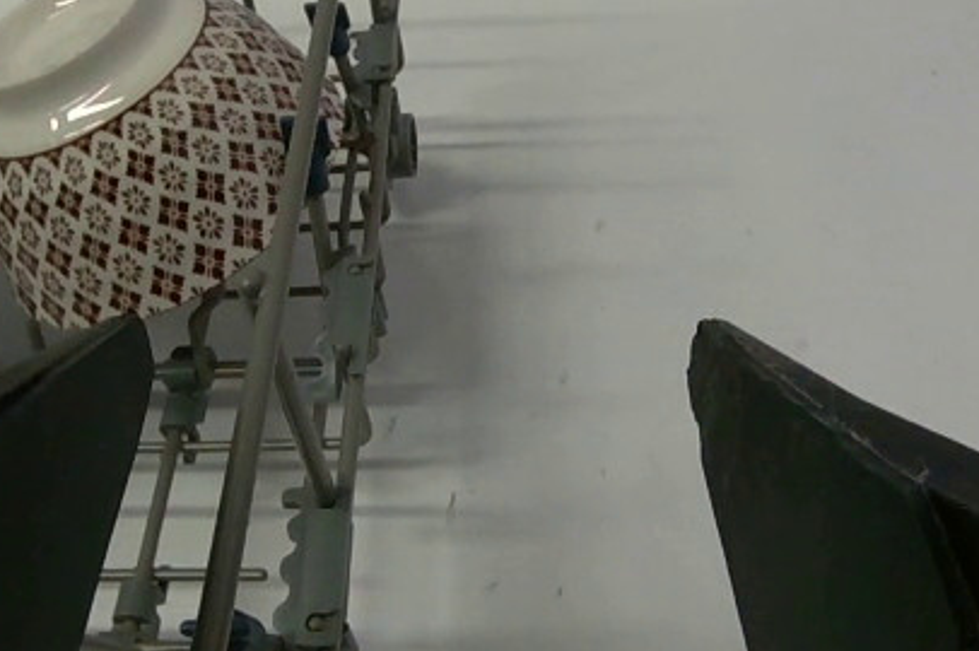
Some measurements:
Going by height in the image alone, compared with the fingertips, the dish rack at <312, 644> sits lower.
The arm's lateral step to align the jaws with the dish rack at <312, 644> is 2.2 centimeters left.
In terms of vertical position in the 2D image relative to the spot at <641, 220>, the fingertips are further down.
